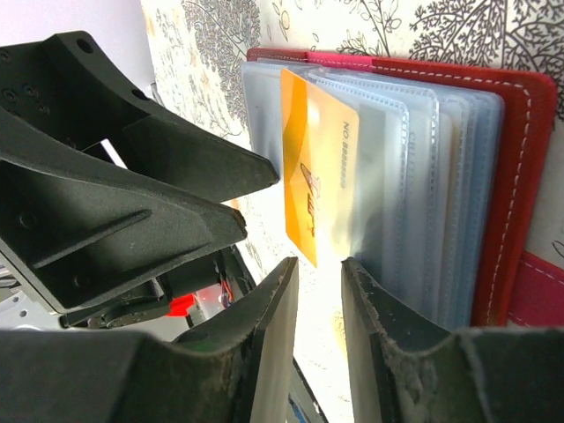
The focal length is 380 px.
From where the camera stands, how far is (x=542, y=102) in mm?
70

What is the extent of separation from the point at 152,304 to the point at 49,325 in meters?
0.088

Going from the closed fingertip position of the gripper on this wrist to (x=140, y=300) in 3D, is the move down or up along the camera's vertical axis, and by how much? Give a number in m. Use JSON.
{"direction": "down", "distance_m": 0.064}

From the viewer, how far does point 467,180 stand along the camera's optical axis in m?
0.086

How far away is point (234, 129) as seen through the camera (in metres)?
0.275

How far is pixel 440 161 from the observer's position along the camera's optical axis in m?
0.090

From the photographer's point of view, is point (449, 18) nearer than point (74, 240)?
Yes

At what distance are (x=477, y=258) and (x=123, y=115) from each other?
17.0 centimetres

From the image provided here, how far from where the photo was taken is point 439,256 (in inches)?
3.90

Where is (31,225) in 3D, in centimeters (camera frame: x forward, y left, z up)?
(15.3, 9.4, -0.5)

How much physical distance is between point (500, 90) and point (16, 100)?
0.184 meters

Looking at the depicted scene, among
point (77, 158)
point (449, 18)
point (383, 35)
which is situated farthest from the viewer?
point (77, 158)

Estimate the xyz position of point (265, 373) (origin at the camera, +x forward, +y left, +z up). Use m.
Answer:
(0.072, 0.003, -0.030)

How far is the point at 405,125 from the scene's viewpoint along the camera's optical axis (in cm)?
9.7

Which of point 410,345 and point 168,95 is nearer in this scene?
point 410,345

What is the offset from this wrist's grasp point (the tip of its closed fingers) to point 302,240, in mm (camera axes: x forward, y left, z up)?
(28, 5, 7)

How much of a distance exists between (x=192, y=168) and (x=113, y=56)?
43.1cm

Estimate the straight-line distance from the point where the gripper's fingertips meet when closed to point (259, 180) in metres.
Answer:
0.060

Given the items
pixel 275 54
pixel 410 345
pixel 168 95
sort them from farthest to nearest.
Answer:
pixel 168 95 → pixel 275 54 → pixel 410 345

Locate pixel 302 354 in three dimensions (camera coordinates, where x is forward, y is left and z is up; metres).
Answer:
(0.289, -0.016, -0.109)

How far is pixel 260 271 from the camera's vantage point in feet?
1.084

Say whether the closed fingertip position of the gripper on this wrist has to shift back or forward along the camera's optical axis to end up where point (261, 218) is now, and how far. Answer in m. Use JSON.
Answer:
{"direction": "forward", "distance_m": 0.133}

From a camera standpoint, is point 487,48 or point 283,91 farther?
point 283,91

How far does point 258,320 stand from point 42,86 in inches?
6.43

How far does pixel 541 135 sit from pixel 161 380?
0.080m

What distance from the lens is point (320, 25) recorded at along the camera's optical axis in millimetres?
142

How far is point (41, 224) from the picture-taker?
0.512 feet
